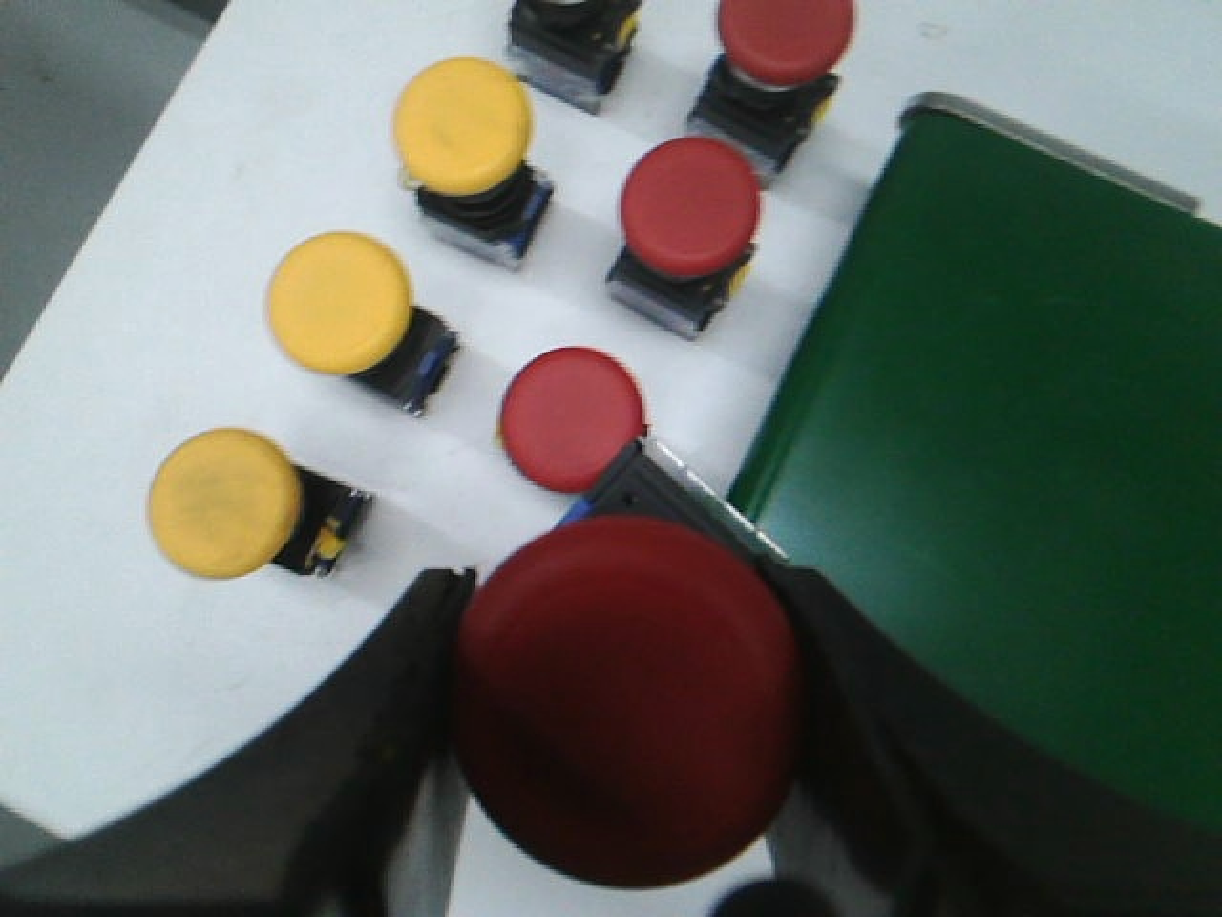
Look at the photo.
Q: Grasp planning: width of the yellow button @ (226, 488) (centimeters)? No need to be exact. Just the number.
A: 4
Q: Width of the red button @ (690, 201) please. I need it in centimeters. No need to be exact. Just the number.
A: 4
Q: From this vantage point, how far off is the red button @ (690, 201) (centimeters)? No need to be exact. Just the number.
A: 25
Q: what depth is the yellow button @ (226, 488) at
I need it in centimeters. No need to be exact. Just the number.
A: 24
